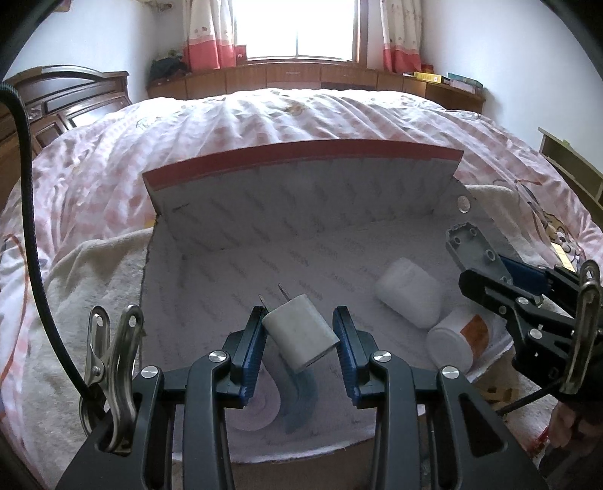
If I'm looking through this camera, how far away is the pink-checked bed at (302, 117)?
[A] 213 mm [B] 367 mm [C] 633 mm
B
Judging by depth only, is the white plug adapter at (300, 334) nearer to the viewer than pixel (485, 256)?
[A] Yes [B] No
A
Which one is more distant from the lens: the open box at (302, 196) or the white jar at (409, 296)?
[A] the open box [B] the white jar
A
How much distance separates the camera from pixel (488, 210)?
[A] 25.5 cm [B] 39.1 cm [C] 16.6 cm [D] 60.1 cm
A
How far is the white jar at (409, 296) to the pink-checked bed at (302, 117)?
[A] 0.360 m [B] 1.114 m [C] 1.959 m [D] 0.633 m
A
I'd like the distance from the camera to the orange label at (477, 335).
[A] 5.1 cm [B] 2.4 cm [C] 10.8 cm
C
